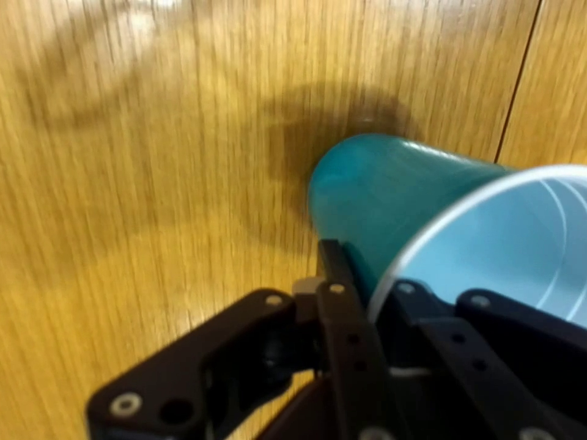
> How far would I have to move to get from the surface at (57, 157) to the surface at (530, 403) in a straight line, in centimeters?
Best guess: 22.4 cm.
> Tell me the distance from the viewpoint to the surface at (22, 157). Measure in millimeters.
I'd estimate 220 mm.
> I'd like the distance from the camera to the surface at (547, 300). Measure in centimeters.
The camera is 19.5 cm from the surface at (547, 300).
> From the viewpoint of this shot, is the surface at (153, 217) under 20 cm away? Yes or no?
No
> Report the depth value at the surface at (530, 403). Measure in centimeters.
Estimated at 7.9 cm.
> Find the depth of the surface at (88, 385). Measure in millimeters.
The depth is 302 mm.
